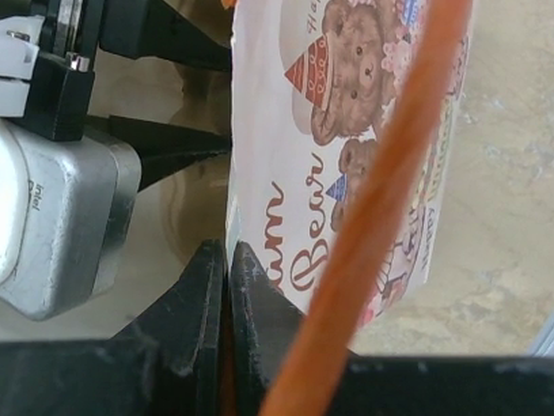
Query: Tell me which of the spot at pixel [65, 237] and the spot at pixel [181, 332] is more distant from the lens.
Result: the spot at pixel [65, 237]
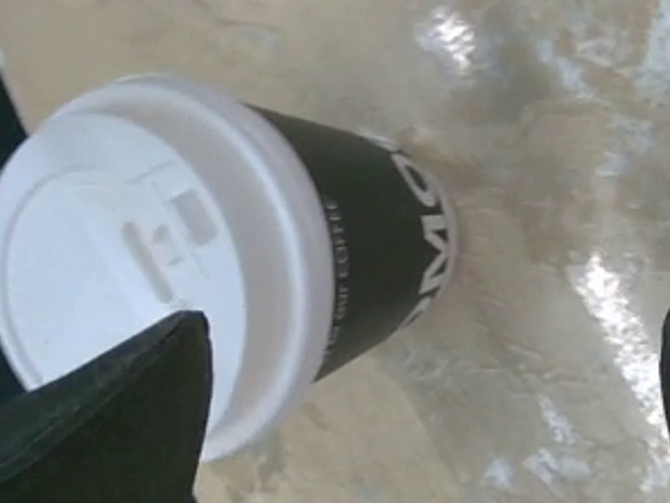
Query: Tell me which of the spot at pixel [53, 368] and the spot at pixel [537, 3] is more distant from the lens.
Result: the spot at pixel [537, 3]
